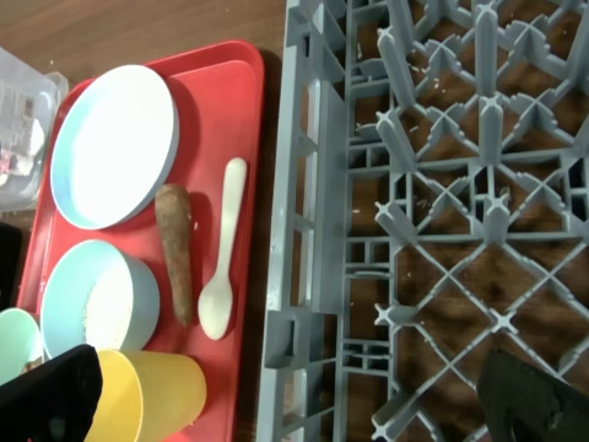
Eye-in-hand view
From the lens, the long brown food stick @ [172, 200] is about 35 cm away.
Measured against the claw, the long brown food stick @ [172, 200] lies left.
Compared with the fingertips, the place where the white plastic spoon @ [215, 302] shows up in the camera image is higher.
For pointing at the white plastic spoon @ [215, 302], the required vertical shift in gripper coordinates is down.
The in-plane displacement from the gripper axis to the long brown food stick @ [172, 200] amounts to 11 cm left and 6 cm down.
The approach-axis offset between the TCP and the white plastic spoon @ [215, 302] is 20 cm.
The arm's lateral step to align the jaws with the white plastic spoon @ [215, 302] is 6 cm left.
